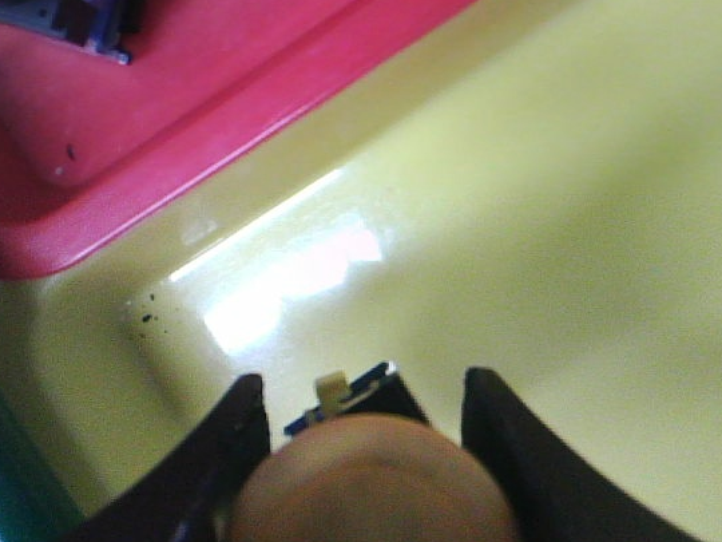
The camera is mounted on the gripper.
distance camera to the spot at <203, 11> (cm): 19
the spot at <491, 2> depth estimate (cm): 17
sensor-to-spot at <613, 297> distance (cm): 19
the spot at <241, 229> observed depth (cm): 20
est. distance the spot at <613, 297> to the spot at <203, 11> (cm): 15
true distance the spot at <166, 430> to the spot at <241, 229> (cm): 6
